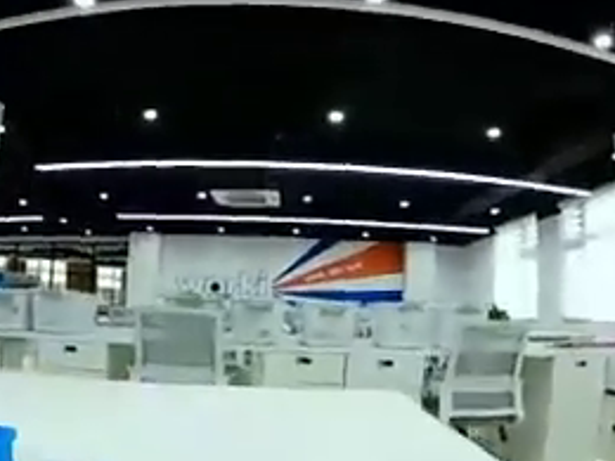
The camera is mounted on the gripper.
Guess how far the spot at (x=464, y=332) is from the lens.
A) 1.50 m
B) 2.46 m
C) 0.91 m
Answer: B)
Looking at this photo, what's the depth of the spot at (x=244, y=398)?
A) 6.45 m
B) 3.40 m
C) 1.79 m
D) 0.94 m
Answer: D)
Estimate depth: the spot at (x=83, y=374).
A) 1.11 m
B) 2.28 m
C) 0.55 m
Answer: B)
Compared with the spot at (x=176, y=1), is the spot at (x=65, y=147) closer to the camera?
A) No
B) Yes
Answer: A)
